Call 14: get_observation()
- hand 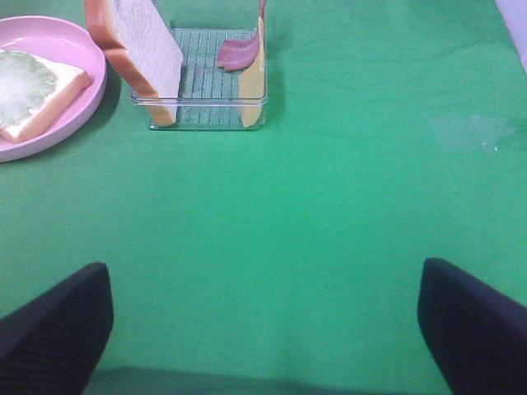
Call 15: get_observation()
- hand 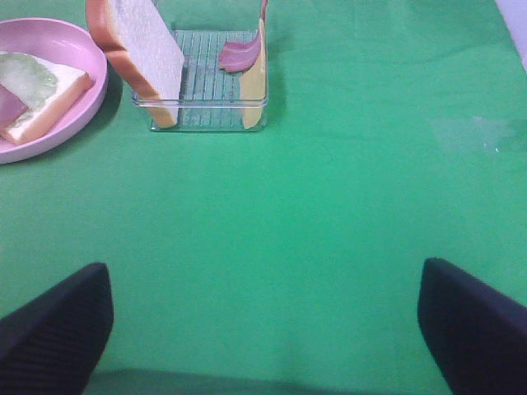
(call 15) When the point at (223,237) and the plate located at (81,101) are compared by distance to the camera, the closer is the point at (223,237).
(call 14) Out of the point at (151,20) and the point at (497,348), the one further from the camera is the point at (151,20).
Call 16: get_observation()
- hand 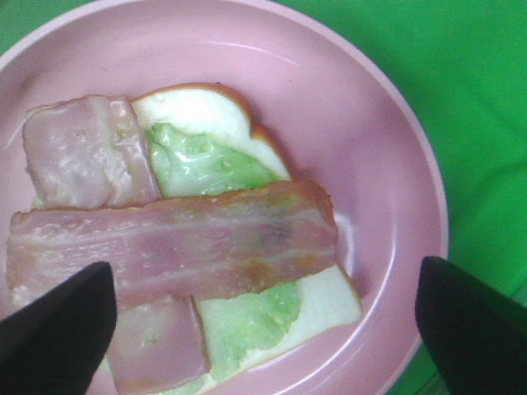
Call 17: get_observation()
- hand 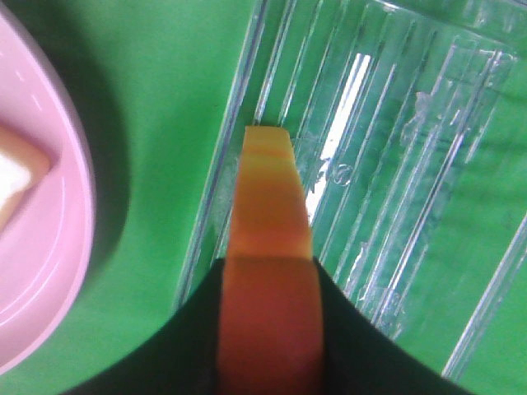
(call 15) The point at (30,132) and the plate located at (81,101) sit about 0.064 meters from each other.
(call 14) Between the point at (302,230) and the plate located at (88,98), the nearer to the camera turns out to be the point at (302,230).
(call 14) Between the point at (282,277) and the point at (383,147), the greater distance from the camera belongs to the point at (383,147).
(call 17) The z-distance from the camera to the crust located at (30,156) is 0.168 meters.
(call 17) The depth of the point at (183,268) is 0.210 meters.
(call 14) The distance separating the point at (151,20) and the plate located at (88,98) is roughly 0.106 meters.
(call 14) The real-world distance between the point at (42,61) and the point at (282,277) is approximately 0.343 meters.
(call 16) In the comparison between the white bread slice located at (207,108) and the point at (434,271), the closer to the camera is the point at (434,271).
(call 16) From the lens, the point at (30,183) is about 0.171 meters away.
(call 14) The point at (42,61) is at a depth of 0.445 meters.
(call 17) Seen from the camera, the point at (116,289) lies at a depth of 0.209 meters.
